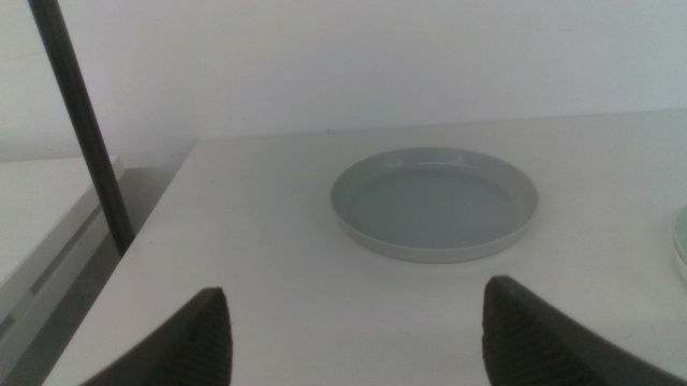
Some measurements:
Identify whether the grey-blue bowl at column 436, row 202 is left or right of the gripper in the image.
Right.
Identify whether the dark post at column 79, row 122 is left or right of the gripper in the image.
Left.
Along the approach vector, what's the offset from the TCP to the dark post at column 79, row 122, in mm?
292 millimeters.
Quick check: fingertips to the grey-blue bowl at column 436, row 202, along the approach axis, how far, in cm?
32.5 centimeters.
